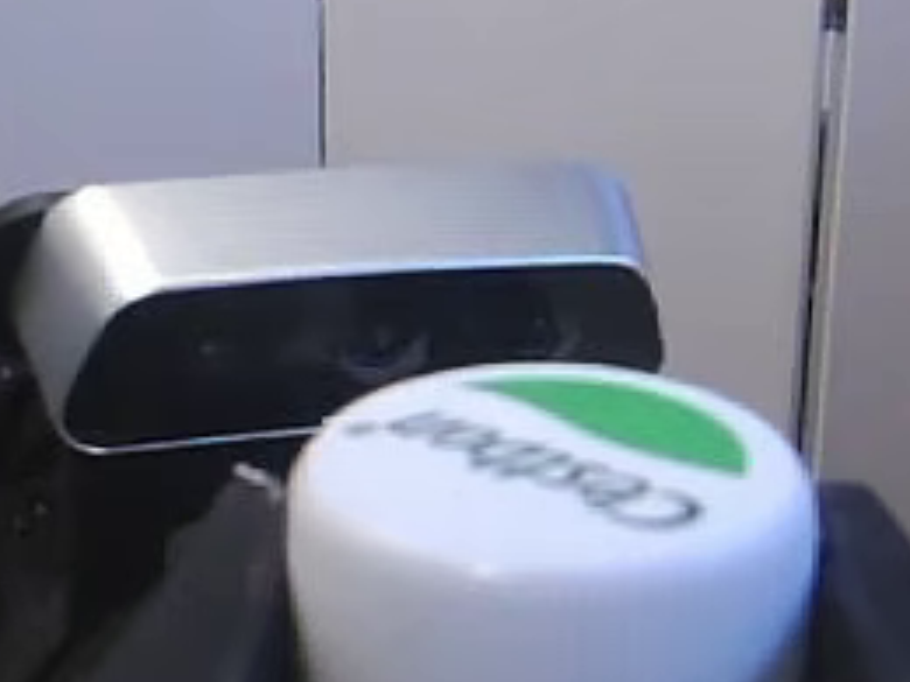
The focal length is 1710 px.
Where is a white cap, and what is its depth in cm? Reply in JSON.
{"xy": [551, 561], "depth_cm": 9.4}
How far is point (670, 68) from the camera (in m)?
1.371
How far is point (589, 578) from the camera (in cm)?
9.3
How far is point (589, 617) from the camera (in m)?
0.093
